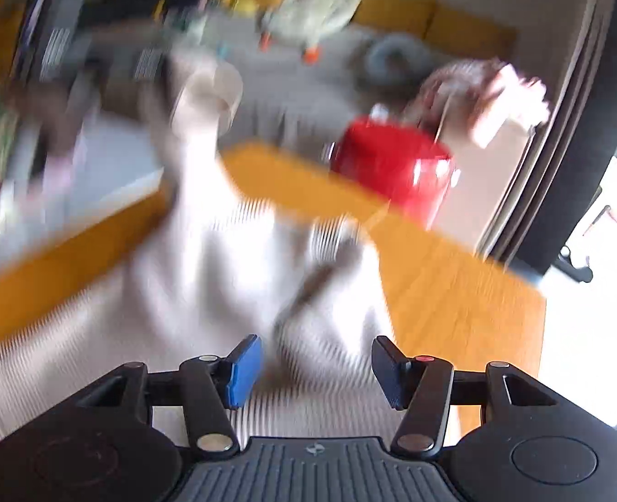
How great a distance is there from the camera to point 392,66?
1.285 m

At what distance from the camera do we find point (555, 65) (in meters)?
0.750

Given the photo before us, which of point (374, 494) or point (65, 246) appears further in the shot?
point (65, 246)

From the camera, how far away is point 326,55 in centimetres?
148.2

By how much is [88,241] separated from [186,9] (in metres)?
2.369

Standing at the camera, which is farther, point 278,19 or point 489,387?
point 278,19

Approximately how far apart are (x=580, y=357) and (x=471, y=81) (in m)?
1.132

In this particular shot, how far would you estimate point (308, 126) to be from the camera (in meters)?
1.033

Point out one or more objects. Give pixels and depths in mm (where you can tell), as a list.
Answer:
- red tub (397,172): 612 mm
- striped sweater (202,282)
- orange counter (448,282): 394 mm

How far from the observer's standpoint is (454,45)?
1.273 meters

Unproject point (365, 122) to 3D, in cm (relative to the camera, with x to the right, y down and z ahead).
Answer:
(12.6, -28.6, 71.6)

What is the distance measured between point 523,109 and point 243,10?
1.692 m

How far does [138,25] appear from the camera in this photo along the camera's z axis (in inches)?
72.66

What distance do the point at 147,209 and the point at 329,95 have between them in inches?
39.98

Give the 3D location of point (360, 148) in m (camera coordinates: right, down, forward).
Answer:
(0.100, -0.196, 0.630)

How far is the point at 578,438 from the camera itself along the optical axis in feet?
0.142

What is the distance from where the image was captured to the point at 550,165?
844 mm
